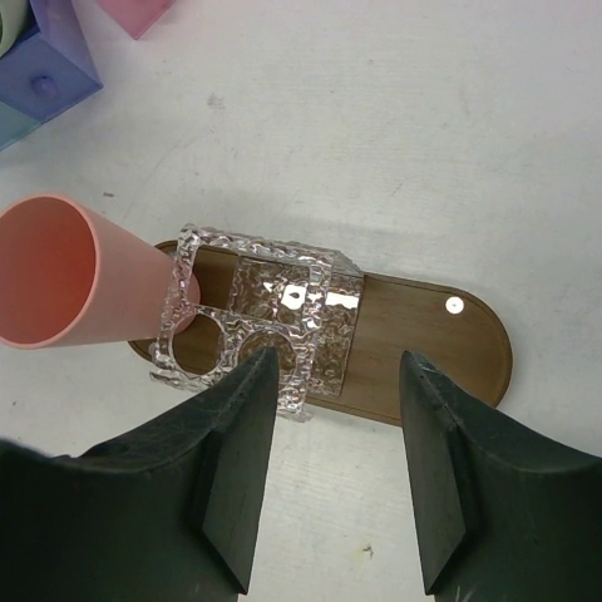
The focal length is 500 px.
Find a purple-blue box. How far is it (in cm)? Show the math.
Pixel: (45, 74)
Endpoints: (14, 107), (79, 26)
Apparent span = √((79 − 14)² + (107 − 26)²) = 104 px
Real span ≈ 9.6 cm
Depth = focal length × real span ÷ apparent span = 500 × 9.6 ÷ 104 = 46.2 cm
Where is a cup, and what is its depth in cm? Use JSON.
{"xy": [63, 276], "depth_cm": 33.0}
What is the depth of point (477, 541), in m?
0.067
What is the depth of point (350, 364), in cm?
35.1
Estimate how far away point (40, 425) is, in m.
0.436
